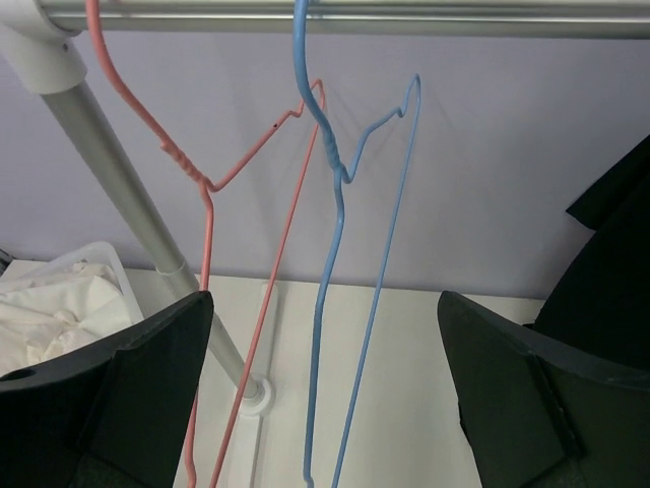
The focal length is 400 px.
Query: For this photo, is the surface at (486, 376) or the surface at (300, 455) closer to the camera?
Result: The surface at (486, 376), it seems.
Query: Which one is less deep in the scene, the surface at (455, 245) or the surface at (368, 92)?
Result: The nearer one is the surface at (368, 92).
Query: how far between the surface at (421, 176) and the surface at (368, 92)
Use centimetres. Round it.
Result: roughly 13 cm
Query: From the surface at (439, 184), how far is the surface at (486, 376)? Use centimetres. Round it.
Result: approx 39 cm
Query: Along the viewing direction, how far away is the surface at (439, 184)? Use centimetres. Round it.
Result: I'd say 47 cm.
